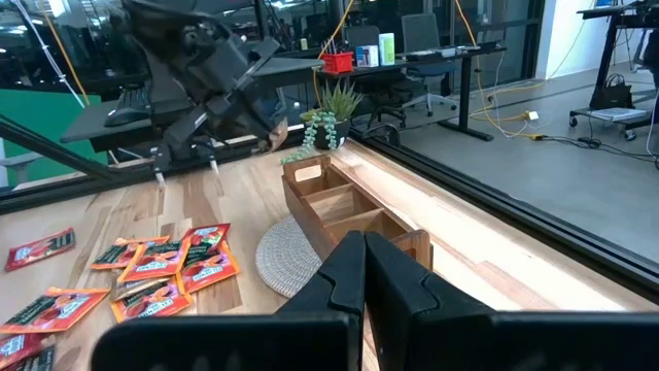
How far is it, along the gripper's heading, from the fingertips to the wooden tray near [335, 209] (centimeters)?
Close to 28.4 cm.

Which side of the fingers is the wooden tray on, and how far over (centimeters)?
1.3 cm left.

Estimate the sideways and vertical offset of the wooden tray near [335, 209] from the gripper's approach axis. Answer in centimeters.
Go 1.3 cm left and 11.8 cm down.

